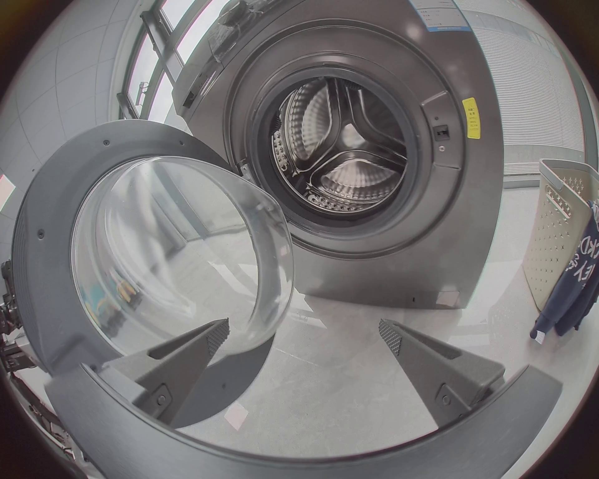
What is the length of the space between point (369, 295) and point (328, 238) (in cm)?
23.1

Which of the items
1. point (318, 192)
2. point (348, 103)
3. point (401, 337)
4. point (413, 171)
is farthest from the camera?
point (318, 192)

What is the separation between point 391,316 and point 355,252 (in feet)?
0.885

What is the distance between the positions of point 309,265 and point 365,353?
1.018ft

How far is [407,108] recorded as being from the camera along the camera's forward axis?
15.5cm

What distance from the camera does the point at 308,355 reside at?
0.455 m

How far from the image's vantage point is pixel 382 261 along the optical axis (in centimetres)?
34.4

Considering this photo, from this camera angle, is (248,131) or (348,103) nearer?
(248,131)

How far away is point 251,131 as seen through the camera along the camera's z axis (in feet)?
0.916

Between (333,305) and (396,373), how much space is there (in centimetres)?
31.0

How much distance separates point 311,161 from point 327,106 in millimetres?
205

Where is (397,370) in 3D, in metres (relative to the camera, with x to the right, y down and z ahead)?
(0.251, 0.339, 0.307)

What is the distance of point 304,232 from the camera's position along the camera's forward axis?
0.412 metres

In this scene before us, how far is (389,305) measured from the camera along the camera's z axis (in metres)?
0.442

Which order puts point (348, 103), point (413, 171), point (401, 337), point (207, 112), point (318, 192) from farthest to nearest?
point (318, 192), point (348, 103), point (207, 112), point (413, 171), point (401, 337)

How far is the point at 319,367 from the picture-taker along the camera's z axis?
408mm

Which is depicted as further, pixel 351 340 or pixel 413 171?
pixel 351 340

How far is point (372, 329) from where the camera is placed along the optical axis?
1.425 ft

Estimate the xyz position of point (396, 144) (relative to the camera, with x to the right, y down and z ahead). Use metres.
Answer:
(0.285, -0.282, 0.397)

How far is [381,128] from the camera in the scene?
38.5 centimetres

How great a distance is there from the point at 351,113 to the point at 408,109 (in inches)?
12.06

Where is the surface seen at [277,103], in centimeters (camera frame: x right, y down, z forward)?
(-4.0, -23.9, 23.2)

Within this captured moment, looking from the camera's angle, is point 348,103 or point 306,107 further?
point 306,107
